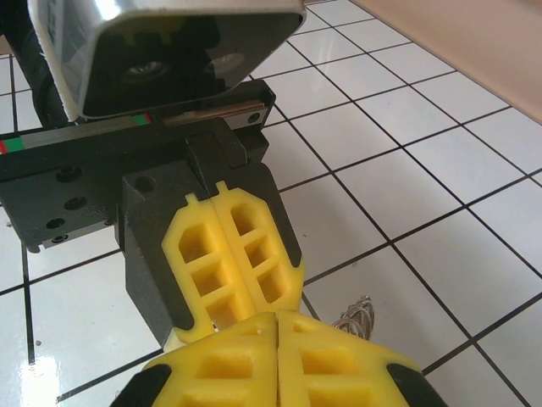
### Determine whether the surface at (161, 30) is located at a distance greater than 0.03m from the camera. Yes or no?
yes

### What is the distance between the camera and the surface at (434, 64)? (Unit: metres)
0.518

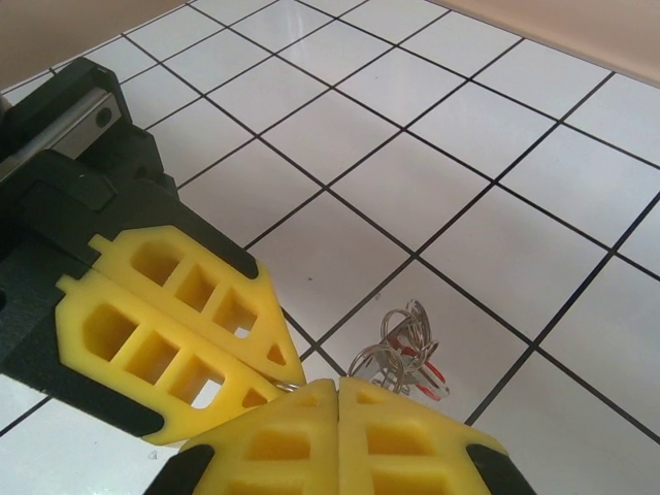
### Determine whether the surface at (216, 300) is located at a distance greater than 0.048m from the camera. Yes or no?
yes

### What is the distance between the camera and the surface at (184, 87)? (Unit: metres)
0.455

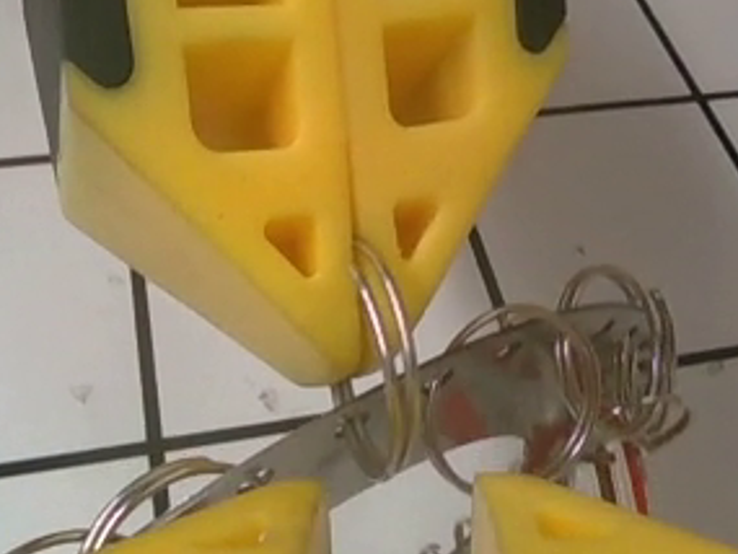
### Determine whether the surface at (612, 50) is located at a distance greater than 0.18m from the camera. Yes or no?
yes

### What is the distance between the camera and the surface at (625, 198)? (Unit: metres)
0.327

